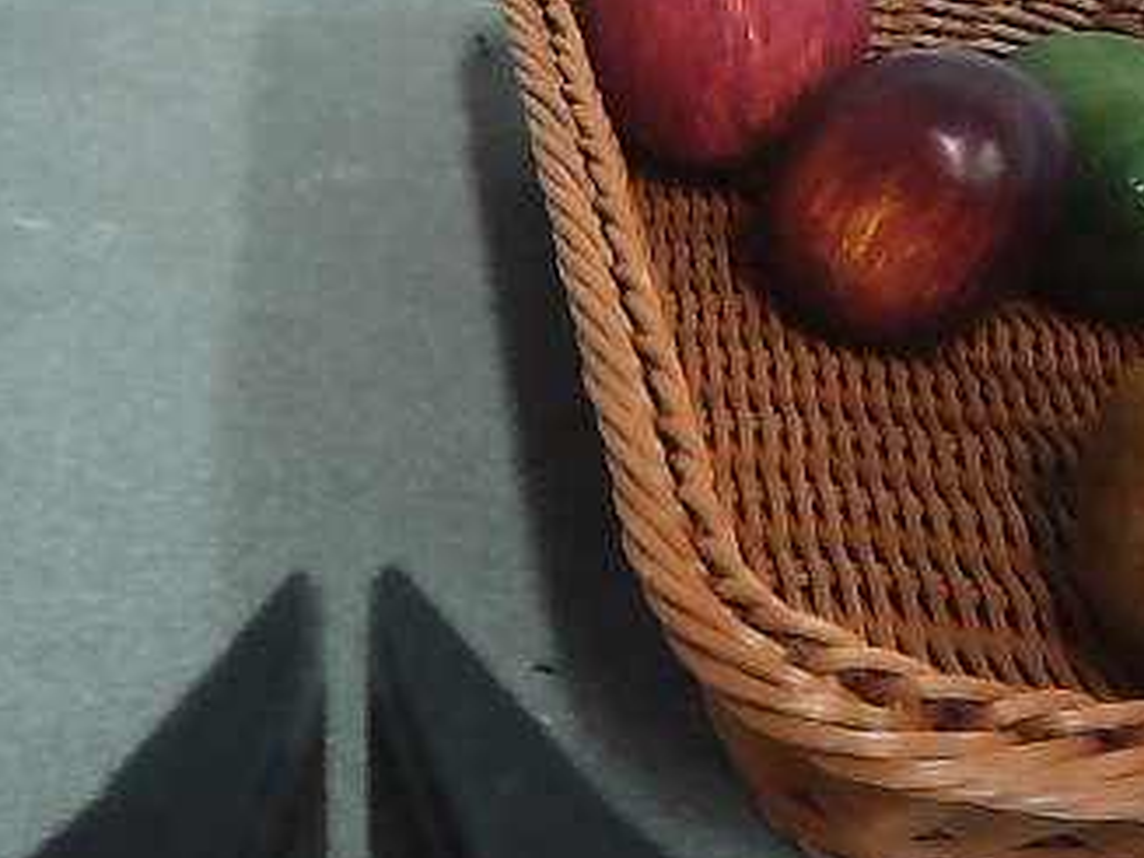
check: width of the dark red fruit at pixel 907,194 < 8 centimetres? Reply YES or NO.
YES
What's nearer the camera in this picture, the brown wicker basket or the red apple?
brown wicker basket
